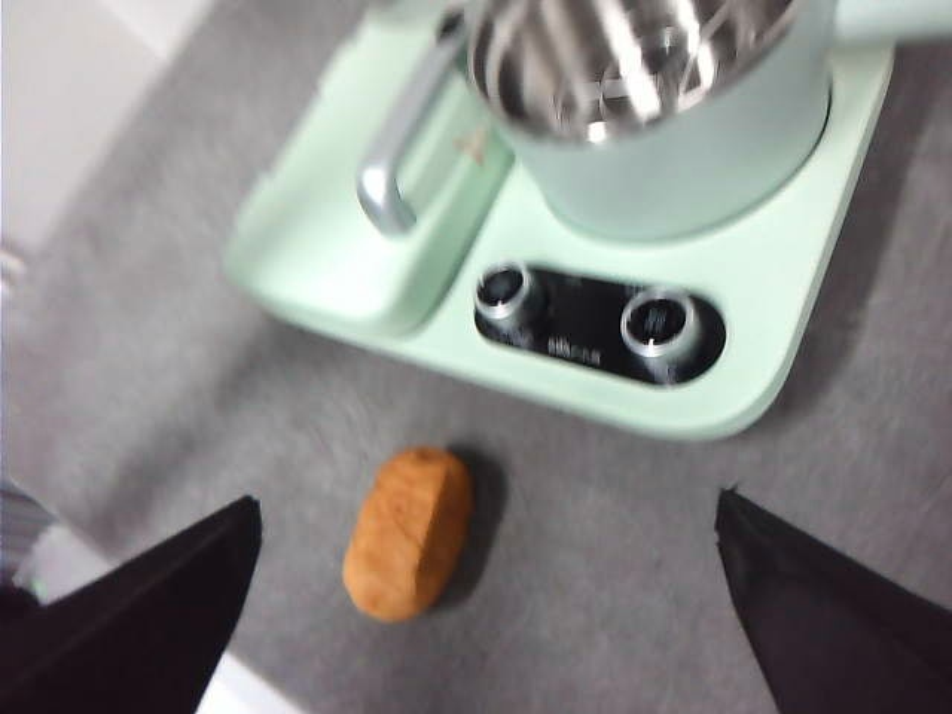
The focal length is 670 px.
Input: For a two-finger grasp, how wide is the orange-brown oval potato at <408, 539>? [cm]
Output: 5.7 cm
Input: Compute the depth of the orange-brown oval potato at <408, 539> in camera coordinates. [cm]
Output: 34.0 cm
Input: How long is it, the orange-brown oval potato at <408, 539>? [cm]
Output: 9.1 cm
